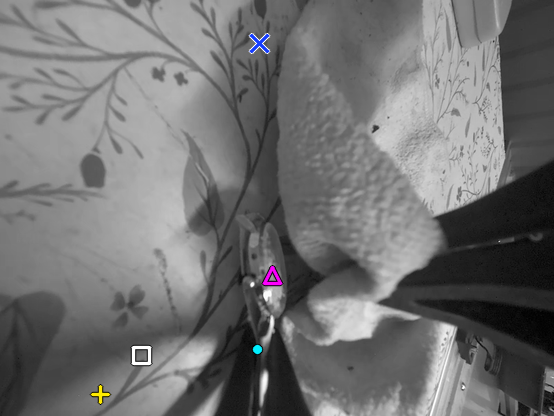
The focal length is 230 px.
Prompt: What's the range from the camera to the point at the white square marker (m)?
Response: Around 0.070 meters.

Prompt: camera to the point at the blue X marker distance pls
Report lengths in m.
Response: Around 0.092 meters.

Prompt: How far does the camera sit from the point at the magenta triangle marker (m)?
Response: Around 0.087 meters.

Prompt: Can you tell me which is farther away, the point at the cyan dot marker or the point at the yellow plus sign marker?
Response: The point at the cyan dot marker.

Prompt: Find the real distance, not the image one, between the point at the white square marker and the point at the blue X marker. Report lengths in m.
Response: Around 0.112 meters.

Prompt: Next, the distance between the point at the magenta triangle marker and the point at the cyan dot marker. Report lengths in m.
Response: Around 0.026 meters.

